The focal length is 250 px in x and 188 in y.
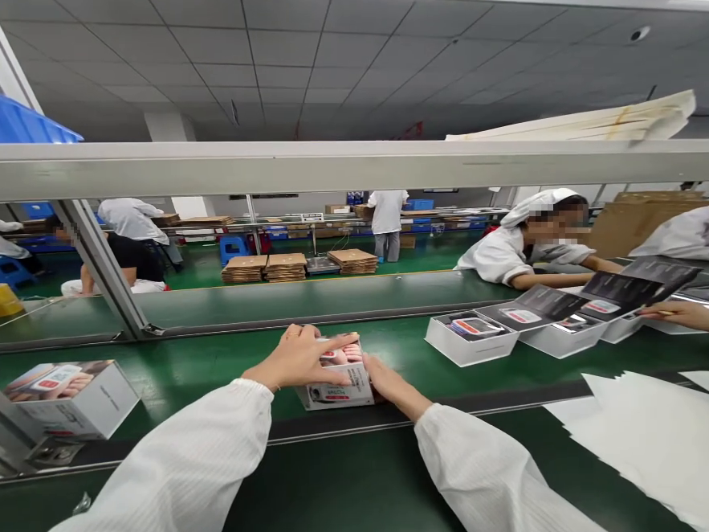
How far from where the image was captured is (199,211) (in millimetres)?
4991

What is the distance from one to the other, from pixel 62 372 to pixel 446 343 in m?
0.707

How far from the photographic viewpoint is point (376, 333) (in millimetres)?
712

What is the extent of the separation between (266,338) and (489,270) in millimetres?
914

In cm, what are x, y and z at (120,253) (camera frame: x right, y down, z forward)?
(-149.9, -11.0, 143.7)

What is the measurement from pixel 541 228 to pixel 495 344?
0.819m

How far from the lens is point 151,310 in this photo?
129.1 centimetres

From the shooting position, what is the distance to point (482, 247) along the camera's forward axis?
1222mm

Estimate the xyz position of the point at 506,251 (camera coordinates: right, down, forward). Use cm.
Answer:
(59.5, -7.2, 110.3)

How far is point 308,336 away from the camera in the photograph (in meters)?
0.390

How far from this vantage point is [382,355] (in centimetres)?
61.7

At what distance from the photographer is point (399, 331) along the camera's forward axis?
717mm

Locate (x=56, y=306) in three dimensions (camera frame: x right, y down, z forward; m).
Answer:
(-1.156, 0.209, 0.827)

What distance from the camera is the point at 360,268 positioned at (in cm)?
315.6

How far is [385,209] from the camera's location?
3.446 meters
